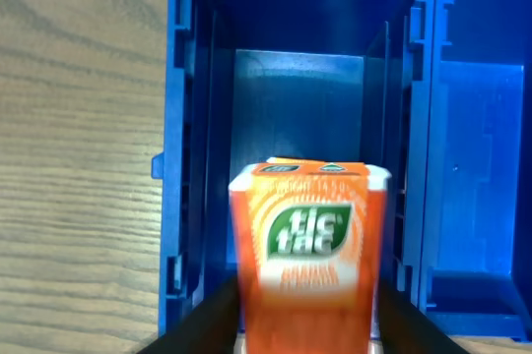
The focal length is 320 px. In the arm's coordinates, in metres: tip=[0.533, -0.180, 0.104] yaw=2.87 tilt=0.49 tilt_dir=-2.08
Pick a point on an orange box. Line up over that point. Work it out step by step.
Orange box: pixel (306, 206)
Going straight down, the gripper lands at: (302, 295)
Offset right in the image ≈ 0.000 m
Offset up in the image ≈ 0.028 m
Image right, in the arm's axes = (cos(yaw), sin(yaw)) = (cos(2.87), sin(2.87)) = (-0.963, 0.268)
Image up, in the arm's axes = (-sin(yaw), cos(yaw)) = (-0.268, -0.963)
Move = offset right × image right + offset up × image up = 0.000 × (-0.963, 0.268) + 0.028 × (-0.268, -0.963) = (-0.008, -0.027) m
New position = tip + move = (0.533, -0.180) + (-0.008, -0.027) = (0.525, -0.207) m
Distance to move = √((-0.008)² + (-0.027)²) = 0.028 m
Lined up to begin with (within 0.02 m)? 0.028 ≥ 0.02, so no
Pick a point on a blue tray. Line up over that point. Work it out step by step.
Blue tray: pixel (456, 93)
Going straight down, the gripper lands at: (302, 295)
Offset right in the image ≈ 0.104 m
Offset up in the image ≈ 0.092 m
Image right, in the arm's axes = (cos(yaw), sin(yaw)) = (cos(2.87), sin(2.87)) = (-0.963, 0.268)
Image up, in the arm's axes = (-sin(yaw), cos(yaw)) = (-0.268, -0.963)
Move = offset right × image right + offset up × image up = 0.104 × (-0.963, 0.268) + 0.092 × (-0.268, -0.963) = (-0.125, -0.061) m
New position = tip + move = (0.533, -0.180) + (-0.125, -0.061) = (0.408, -0.241) m
Distance to move = √((-0.125)² + (-0.061)²) = 0.139 m
Lined up to begin with (within 0.02 m)? 0.139 ≥ 0.02, so no
